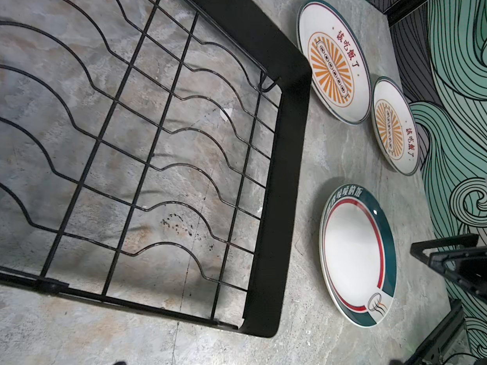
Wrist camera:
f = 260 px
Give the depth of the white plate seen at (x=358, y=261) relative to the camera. Close to 43.0 centimetres.
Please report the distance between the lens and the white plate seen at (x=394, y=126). About 58.0 centimetres from the camera.
